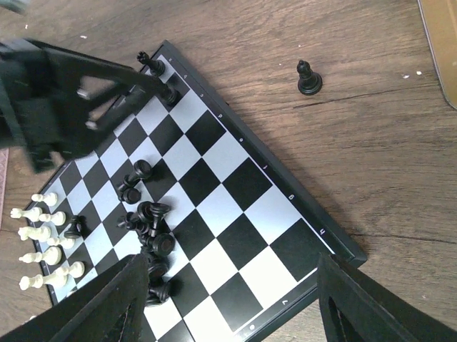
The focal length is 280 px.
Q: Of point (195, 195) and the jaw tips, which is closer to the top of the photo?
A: point (195, 195)
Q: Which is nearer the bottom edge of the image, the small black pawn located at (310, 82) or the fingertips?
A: the fingertips
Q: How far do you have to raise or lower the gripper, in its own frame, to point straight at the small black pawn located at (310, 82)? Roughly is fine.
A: up 4 cm
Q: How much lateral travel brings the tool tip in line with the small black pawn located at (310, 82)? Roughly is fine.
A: right 6 cm
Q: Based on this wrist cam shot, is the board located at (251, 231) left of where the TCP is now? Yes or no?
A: no
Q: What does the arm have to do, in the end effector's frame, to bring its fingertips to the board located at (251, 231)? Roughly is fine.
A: right 2 cm, down 6 cm, forward 10 cm
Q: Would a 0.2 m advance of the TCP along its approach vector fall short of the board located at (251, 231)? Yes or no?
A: no
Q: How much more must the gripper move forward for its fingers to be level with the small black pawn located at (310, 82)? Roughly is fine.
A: approx. 16 cm
